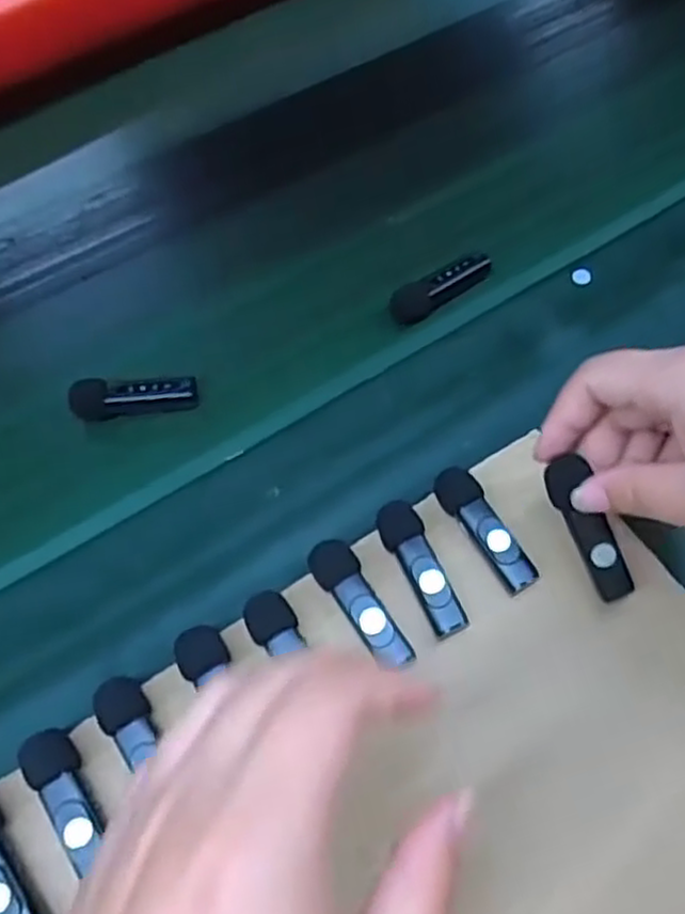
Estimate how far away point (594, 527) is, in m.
0.31
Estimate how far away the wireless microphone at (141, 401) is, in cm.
40.9
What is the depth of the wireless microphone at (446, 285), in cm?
43.6
